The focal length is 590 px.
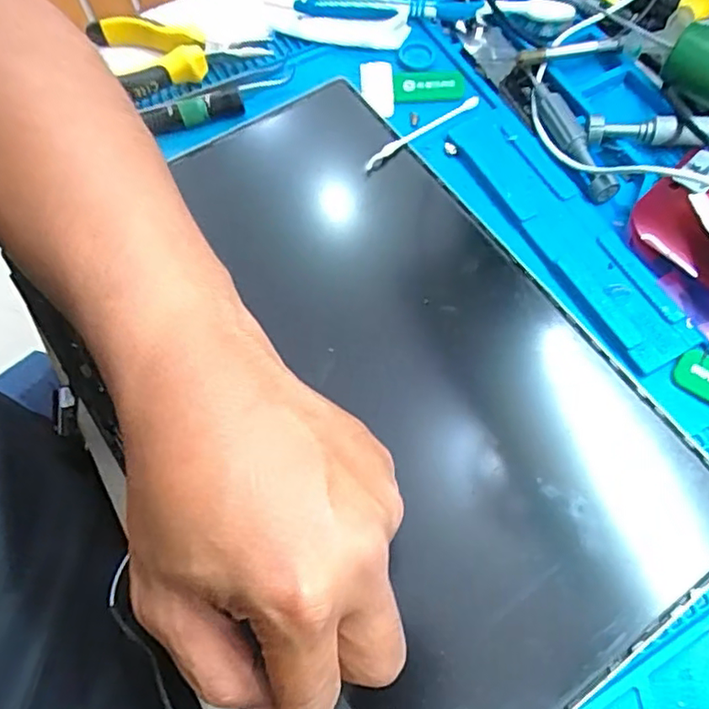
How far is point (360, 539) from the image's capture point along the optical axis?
18.1cm

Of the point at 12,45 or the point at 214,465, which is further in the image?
the point at 12,45

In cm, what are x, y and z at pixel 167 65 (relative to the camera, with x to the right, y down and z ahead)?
(-11.8, -18.3, 40.6)

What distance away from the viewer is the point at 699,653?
23.6 cm

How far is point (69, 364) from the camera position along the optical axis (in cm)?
31.1

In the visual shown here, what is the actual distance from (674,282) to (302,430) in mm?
229

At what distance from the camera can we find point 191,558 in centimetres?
17.7

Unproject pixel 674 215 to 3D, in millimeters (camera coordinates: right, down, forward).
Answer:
(173, -74, 314)

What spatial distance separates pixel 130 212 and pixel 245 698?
7.28 inches

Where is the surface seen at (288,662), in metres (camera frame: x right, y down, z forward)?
(-0.020, 0.094, 0.176)

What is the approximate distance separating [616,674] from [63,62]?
34.1cm

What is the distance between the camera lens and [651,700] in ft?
0.750

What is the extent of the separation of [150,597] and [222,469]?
5.0 cm

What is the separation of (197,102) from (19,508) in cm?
25.8

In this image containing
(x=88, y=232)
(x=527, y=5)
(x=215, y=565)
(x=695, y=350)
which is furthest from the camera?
(x=527, y=5)

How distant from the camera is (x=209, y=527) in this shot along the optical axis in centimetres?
17.6

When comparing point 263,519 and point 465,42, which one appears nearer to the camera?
point 263,519

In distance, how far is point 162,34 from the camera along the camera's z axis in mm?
422

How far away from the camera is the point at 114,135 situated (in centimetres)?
25.7

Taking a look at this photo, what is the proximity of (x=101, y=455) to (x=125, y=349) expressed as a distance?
137 mm

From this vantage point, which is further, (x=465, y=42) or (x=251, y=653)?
(x=465, y=42)

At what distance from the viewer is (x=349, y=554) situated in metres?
0.177

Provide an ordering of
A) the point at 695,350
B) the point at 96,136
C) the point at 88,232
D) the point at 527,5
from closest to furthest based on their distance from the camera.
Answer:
the point at 88,232 < the point at 96,136 < the point at 695,350 < the point at 527,5
